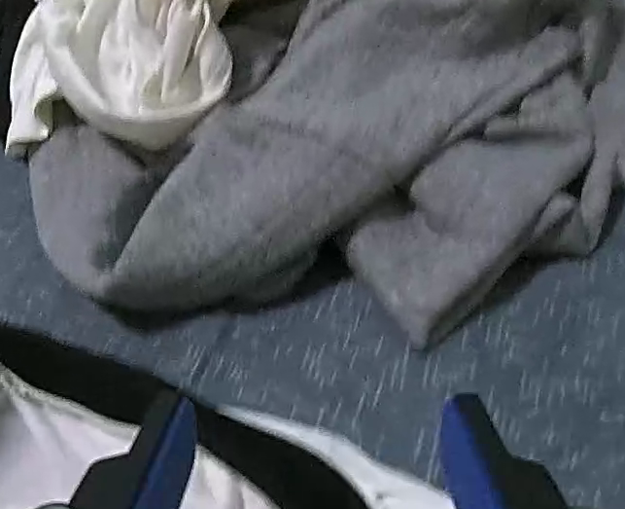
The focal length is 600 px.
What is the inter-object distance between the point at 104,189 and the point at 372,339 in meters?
0.177

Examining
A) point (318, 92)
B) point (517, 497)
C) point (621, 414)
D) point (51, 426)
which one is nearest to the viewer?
point (517, 497)

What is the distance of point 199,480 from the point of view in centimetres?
20.1

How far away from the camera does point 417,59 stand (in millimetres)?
290

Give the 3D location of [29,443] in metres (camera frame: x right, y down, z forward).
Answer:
(-0.121, 0.081, 0.227)

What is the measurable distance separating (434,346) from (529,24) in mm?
203

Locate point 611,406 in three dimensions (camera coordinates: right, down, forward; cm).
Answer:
(10.6, 5.4, 18.9)

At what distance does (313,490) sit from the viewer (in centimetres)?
18.2

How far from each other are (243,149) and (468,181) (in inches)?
4.02

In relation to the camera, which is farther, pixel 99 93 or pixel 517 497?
pixel 99 93

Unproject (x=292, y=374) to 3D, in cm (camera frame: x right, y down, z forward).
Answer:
(-0.8, 4.7, 23.4)

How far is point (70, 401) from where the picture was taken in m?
0.232

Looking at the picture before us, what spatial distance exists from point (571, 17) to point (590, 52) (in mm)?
25

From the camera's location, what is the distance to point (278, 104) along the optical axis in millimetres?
274

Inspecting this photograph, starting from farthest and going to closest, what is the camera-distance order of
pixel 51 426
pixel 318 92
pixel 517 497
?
pixel 318 92, pixel 51 426, pixel 517 497

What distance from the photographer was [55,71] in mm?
323

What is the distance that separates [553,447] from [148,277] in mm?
176

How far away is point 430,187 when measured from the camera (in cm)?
24.9

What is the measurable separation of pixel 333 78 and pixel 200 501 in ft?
0.651

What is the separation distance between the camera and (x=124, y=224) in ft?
0.997

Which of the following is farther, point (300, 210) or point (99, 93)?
point (99, 93)

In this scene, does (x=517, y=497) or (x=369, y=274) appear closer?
(x=517, y=497)

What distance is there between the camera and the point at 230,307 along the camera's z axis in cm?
26.9
